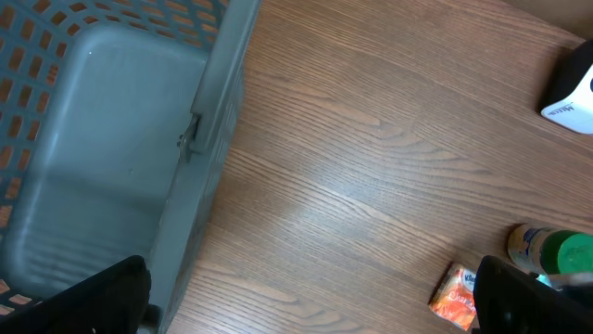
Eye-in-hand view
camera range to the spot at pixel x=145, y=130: 406 mm
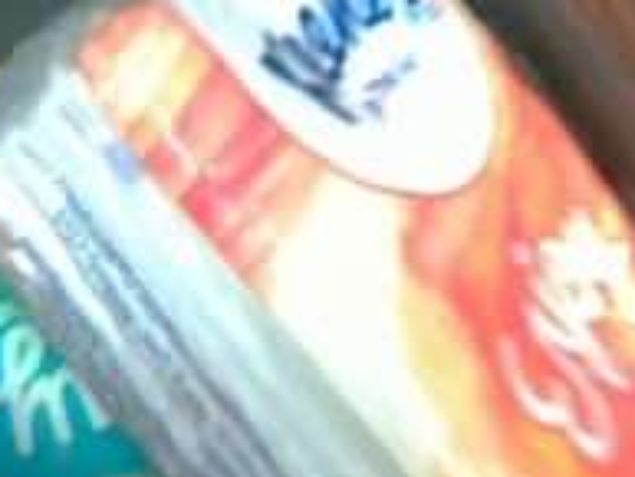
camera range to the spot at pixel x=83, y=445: 99 mm
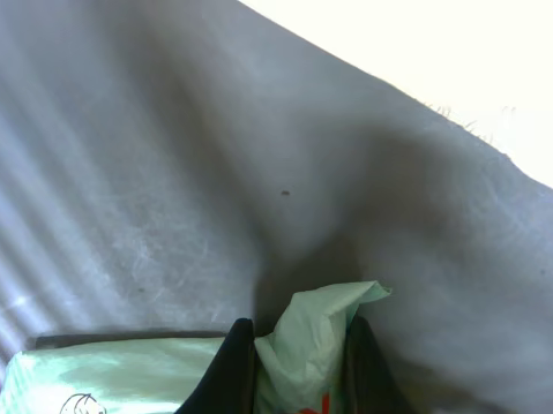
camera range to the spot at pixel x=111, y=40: 87 mm
